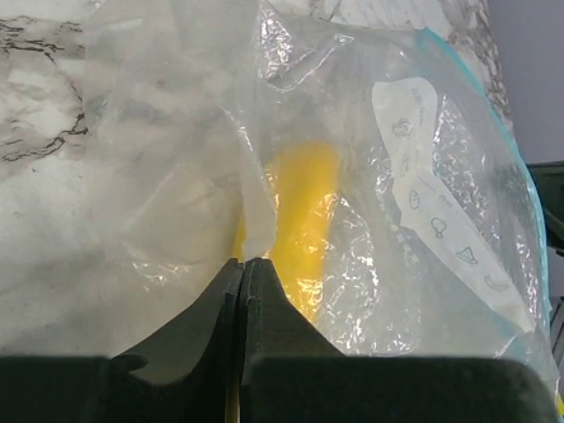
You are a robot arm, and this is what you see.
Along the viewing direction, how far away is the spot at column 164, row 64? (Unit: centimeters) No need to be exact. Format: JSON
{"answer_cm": 19}

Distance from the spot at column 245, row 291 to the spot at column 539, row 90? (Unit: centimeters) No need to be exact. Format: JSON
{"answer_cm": 69}

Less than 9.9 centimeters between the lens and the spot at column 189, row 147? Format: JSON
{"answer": false}

